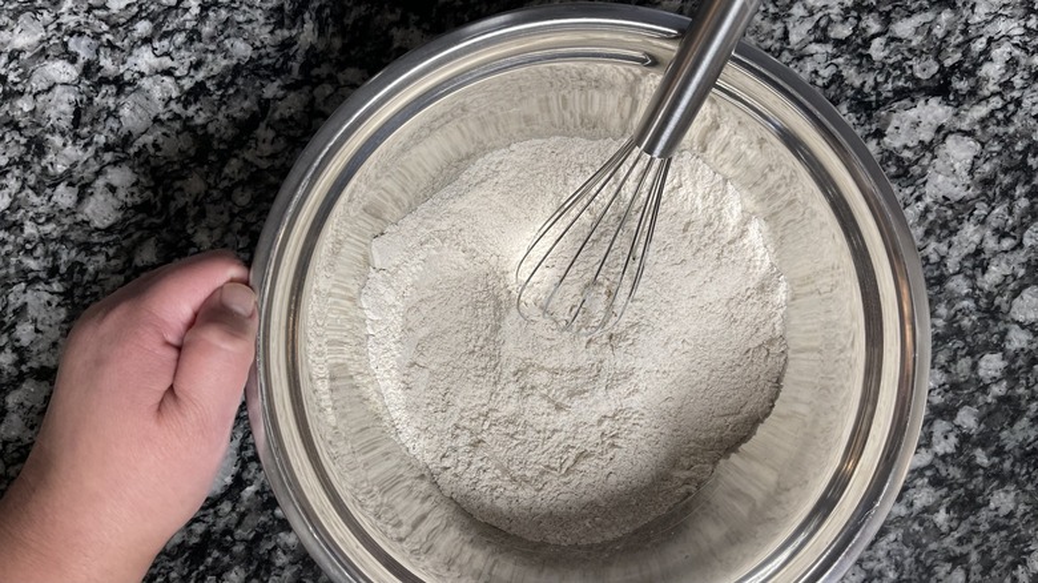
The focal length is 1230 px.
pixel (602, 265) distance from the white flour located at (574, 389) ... 0.06 m
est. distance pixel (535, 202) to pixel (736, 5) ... 0.14 m
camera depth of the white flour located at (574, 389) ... 0.54 m
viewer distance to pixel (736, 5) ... 0.44 m
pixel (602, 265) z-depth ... 0.54 m
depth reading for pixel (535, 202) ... 0.55 m
